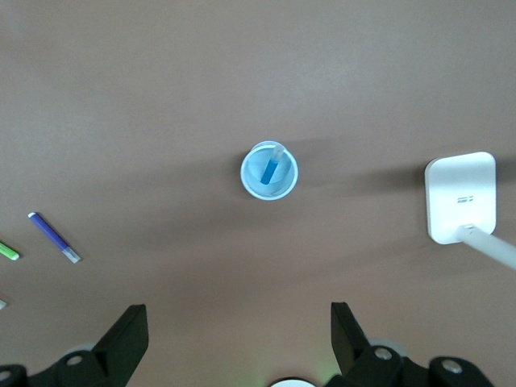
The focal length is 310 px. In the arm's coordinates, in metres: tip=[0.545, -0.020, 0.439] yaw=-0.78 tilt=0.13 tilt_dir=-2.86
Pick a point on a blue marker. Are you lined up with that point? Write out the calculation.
Blue marker: pixel (269, 167)
Where the gripper would land: (266, 174)
Gap right in the picture ≈ 0.006 m
Gap up in the picture ≈ 0.013 m
Picture right, in the arm's axes = (cos(yaw), sin(yaw)) = (cos(-0.78), sin(-0.78)) = (0.711, -0.703)
Picture up, in the arm's axes = (-sin(yaw), cos(yaw)) = (0.703, 0.711)
Move = gap right × picture right + gap up × picture up = 0.006 × (0.711, -0.703) + 0.013 × (0.703, 0.711) = (0.013, 0.005) m
Goal = tip + move = (0.545, -0.020) + (0.013, 0.005) = (0.558, -0.015) m
Length of the move = √(0.013² + 0.005²) = 0.014 m
Lined up (within 0.02 m)? 0.014 < 0.02, so yes
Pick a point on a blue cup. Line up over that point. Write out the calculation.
Blue cup: pixel (284, 185)
Where the gripper would land: (266, 174)
Gap right in the picture ≈ 0.032 m
Gap up in the picture ≈ -0.012 m
Picture right, in the arm's axes = (cos(yaw), sin(yaw)) = (cos(-0.78), sin(-0.78)) = (0.711, -0.703)
Picture up, in the arm's axes = (-sin(yaw), cos(yaw)) = (0.703, 0.711)
Move = gap right × picture right + gap up × picture up = 0.032 × (0.711, -0.703) + (-0.012) × (0.703, 0.711) = (0.014, -0.031) m
Goal = tip + move = (0.545, -0.020) + (0.014, -0.031) = (0.559, -0.051) m
Length of the move = √(0.014² + (-0.031)²) = 0.034 m
Lined up before the move (within 0.02 m)? 0.034 ≥ 0.02, so no
